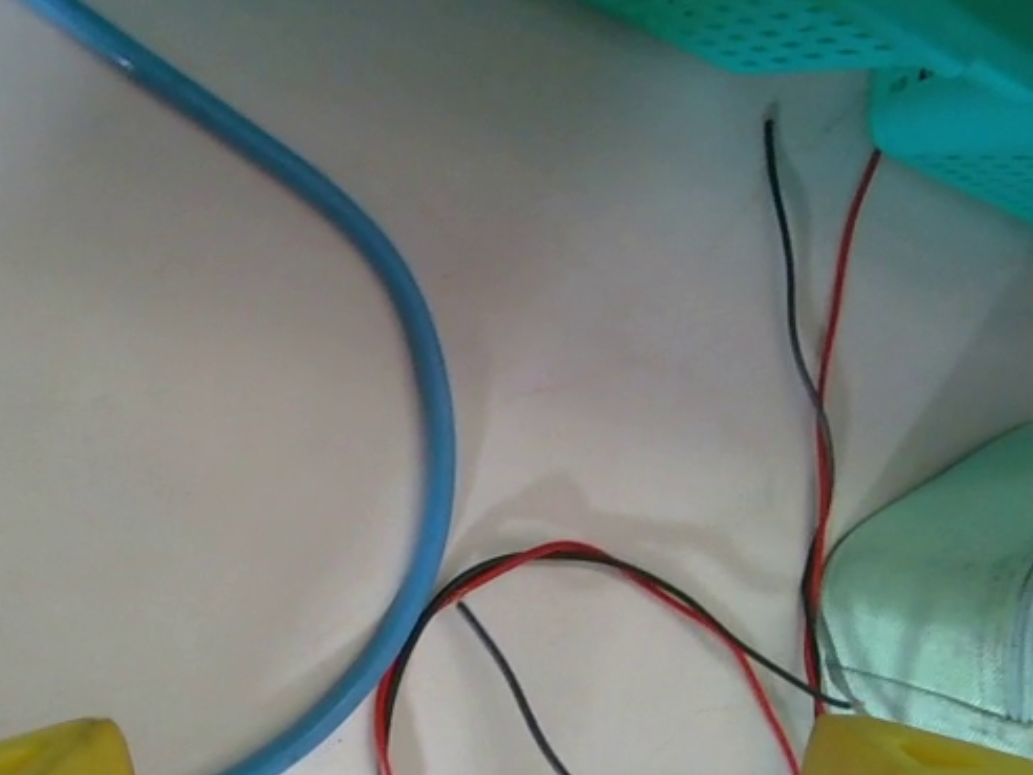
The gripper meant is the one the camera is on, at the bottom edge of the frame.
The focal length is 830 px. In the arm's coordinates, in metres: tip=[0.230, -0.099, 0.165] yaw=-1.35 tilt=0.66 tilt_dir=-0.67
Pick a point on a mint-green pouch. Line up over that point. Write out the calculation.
Mint-green pouch: at (971, 605)
Spot straight below the gripper: (177, 561)
Offset right in the picture ~ 0.267 m
Offset up in the picture ~ -0.035 m
Picture right, in the arm's axes = (cos(yaw), sin(yaw)) = (cos(-1.35), sin(-1.35)) = (0.219, -0.976)
Picture up, in the arm's axes = (-sin(yaw), cos(yaw)) = (0.976, 0.219)
Move = offset right * picture right + offset up * picture up = 0.267 * (0.219, -0.976) + (-0.035) * (0.976, 0.219) = (0.024, -0.268) m
Goal = tip + move = (0.230, -0.099) + (0.024, -0.268) = (0.254, -0.367) m
Distance to move = sqrt(0.024**2 + (-0.268)**2) = 0.269 m
Lined up before the move (within 0.02 m)? 0.269 >= 0.02, so no
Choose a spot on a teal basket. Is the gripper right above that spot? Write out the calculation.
Teal basket: at (985, 43)
Spot straight below the gripper: (177, 561)
Offset right in the picture ~ 0.182 m
Offset up in the picture ~ 0.132 m
Picture right, in the arm's axes = (cos(yaw), sin(yaw)) = (cos(-1.35), sin(-1.35)) = (0.219, -0.976)
Picture up, in the arm's axes = (-sin(yaw), cos(yaw)) = (0.976, 0.219)
Move = offset right * picture right + offset up * picture up = 0.182 * (0.219, -0.976) + 0.132 * (0.976, 0.219) = (0.169, -0.149) m
Goal = tip + move = (0.230, -0.099) + (0.169, -0.149) = (0.399, -0.248) m
Distance to move = sqrt(0.169**2 + (-0.149)**2) = 0.225 m
Lined up (within 0.02 m)? 0.225 >= 0.02, so no
